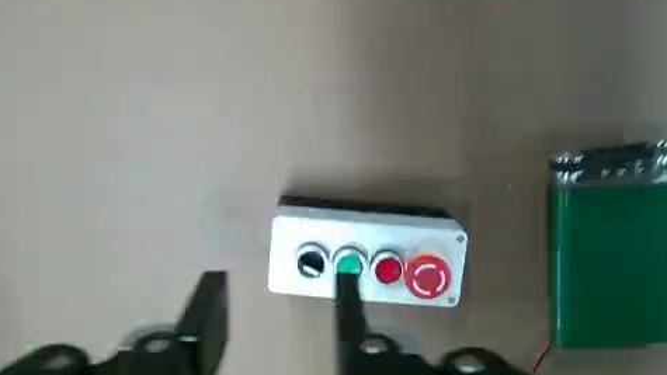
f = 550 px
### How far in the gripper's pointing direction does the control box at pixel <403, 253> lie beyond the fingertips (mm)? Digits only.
310

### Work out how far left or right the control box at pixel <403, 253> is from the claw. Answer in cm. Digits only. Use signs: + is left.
-8.4

